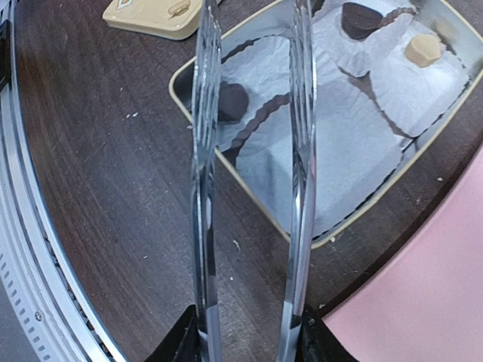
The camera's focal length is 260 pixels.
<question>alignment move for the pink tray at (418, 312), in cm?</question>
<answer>Right: 11.7 centimetres / down: 4.9 centimetres.</answer>
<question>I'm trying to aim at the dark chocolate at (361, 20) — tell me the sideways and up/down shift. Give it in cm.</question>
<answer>Right: 8.0 centimetres / up: 13.2 centimetres.</answer>
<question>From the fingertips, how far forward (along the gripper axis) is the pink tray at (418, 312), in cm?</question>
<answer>~2.1 centimetres.</answer>
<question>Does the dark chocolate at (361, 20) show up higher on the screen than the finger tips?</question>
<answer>Yes.</answer>
